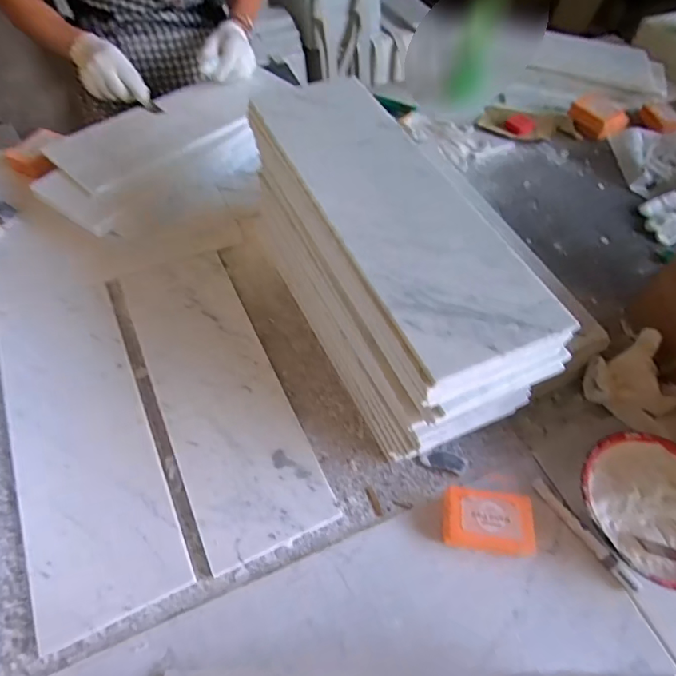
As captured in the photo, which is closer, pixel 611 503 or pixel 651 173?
pixel 611 503

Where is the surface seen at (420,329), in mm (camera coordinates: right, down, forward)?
(72, -7, 423)

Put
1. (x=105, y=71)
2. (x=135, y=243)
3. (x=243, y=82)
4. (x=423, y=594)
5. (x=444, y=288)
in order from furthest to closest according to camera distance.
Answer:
1. (x=243, y=82)
2. (x=105, y=71)
3. (x=135, y=243)
4. (x=423, y=594)
5. (x=444, y=288)

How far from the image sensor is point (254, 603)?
48.7 cm

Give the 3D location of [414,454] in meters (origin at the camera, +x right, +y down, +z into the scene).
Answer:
(0.085, 0.129, 0.538)

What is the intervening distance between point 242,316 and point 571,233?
1.992ft

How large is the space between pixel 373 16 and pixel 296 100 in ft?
5.359

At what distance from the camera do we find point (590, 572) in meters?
0.528

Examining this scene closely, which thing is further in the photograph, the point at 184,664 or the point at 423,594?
the point at 423,594

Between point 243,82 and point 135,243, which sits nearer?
point 135,243

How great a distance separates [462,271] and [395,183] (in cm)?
13.5

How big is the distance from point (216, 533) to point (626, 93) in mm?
1303

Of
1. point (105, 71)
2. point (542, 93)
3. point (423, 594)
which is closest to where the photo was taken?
point (423, 594)

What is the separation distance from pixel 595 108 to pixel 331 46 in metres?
1.216

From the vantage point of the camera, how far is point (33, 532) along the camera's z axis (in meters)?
0.527

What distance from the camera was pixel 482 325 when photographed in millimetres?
428

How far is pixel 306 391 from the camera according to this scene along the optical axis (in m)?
0.650

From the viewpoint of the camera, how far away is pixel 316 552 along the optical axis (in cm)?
53.5

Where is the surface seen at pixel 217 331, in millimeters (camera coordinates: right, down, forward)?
(-170, -10, 687)

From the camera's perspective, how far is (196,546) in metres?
0.529

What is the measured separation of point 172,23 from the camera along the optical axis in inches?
40.00

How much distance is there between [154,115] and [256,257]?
1.074 ft

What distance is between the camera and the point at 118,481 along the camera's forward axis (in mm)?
560
